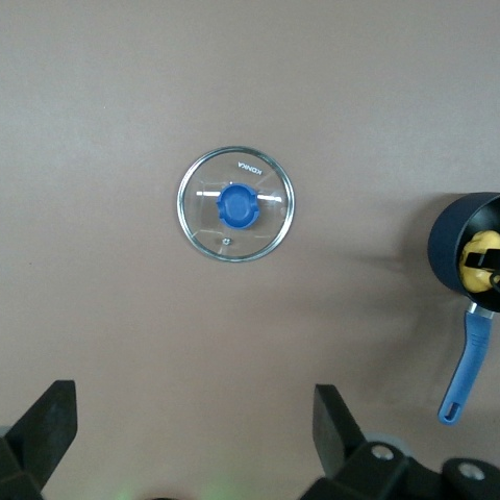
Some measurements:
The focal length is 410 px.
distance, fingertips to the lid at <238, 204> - 40 cm
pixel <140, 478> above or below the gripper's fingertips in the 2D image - below
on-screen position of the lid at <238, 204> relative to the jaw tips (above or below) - above
